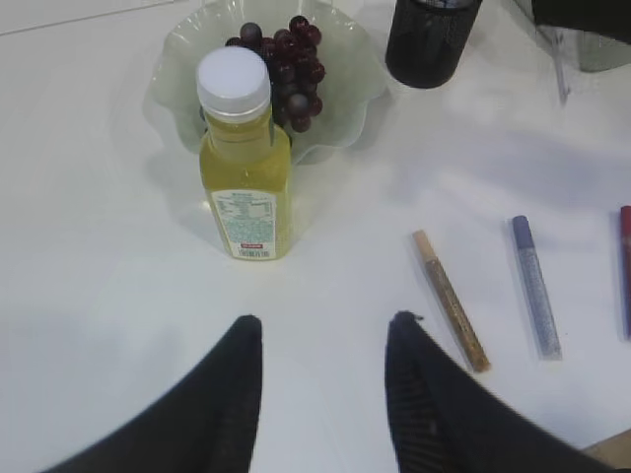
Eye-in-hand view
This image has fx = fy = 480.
Input: Is the bottle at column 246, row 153 too wide for gripper fingers that max out at 3 centimeters? Reply YES or NO.
Output: YES
Input: In the wrist camera image, which vertical direction is the grape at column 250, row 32 from the bottle? Reply with down or up.
Output: up
